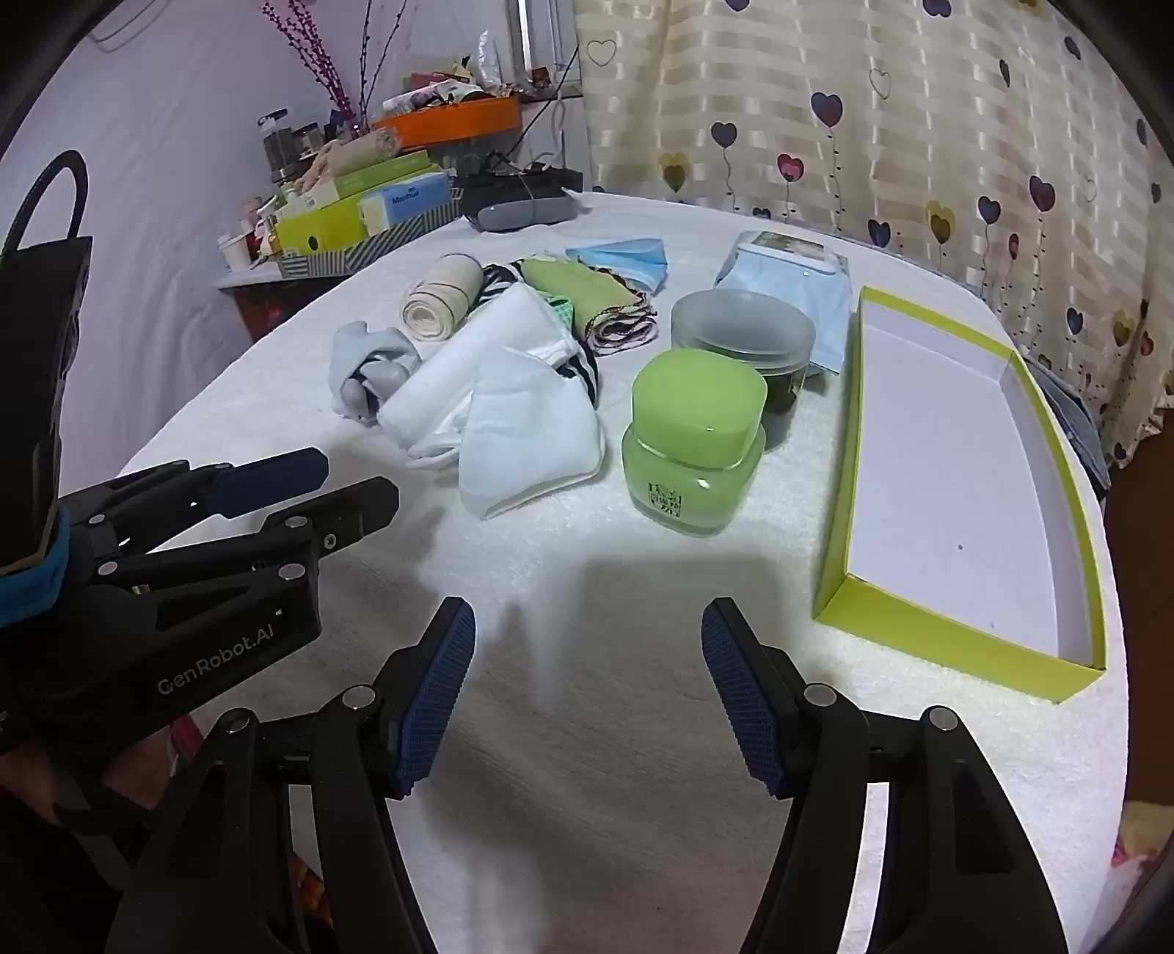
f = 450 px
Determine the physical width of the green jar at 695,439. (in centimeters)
5.2 centimeters.
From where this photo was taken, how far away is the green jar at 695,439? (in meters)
0.147 meters.
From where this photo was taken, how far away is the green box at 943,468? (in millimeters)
193 millimeters.
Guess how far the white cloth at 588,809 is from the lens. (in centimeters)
11.6 centimeters.
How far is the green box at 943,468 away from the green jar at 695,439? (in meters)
0.170 meters.
